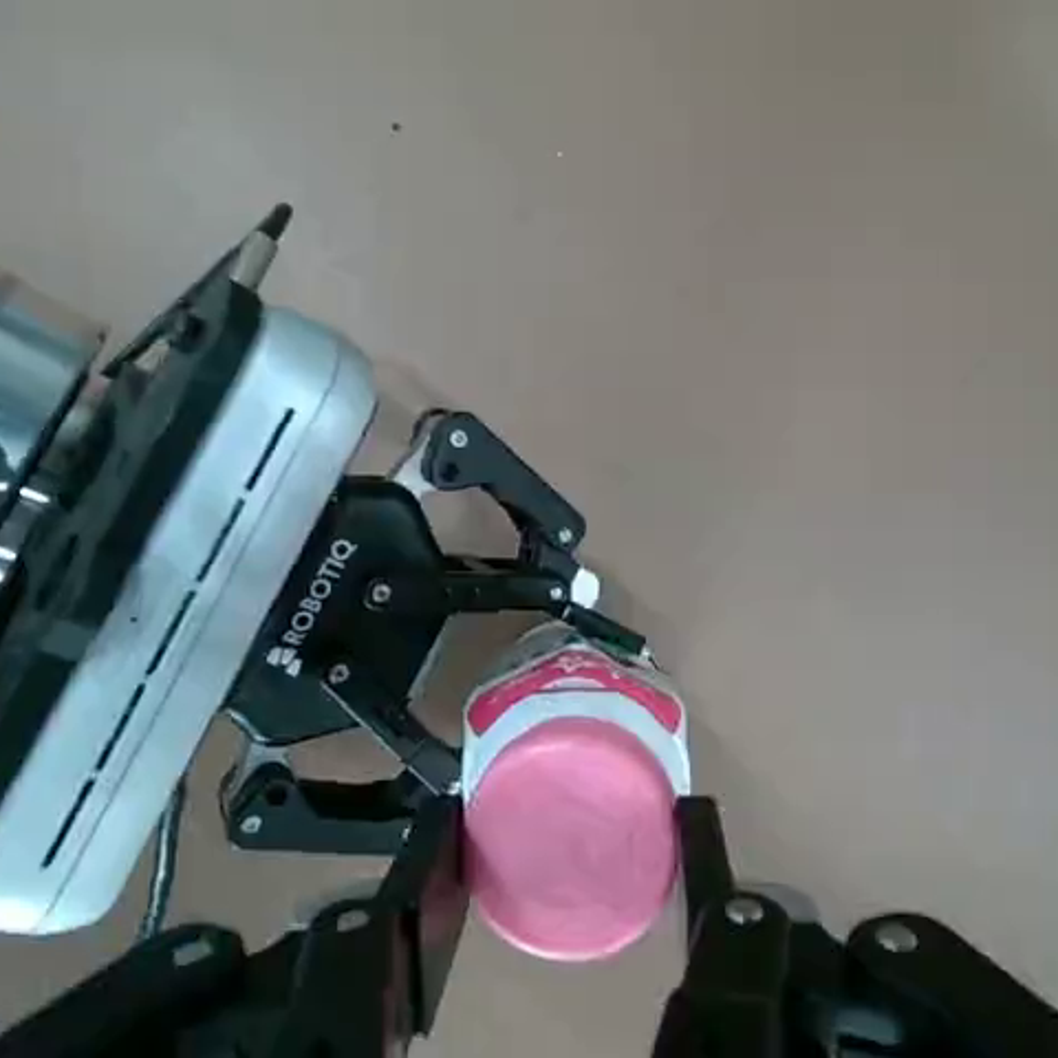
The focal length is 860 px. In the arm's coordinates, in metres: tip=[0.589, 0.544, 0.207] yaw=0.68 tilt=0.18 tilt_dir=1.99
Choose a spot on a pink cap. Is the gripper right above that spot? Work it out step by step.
Pink cap: pixel (567, 836)
Where the gripper would land: (575, 831)
Gap right in the picture ≈ -0.002 m
Gap up in the picture ≈ 0.004 m
Picture right, in the arm's axes = (cos(yaw), sin(yaw)) = (cos(0.68), sin(0.68)) = (0.778, 0.629)
Picture up, in the arm's axes = (-sin(yaw), cos(yaw)) = (-0.629, 0.778)
Move = gap right * picture right + gap up * picture up = -0.002 * (0.778, 0.629) + 0.004 * (-0.629, 0.778) = (-0.004, 0.002) m
Goal = tip + move = (0.589, 0.544) + (-0.004, 0.002) = (0.585, 0.546) m
Distance to move = sqrt((-0.004)^2 + 0.002^2) = 0.004 m
Lined up (within 0.02 m)? 0.004 < 0.02, so yes
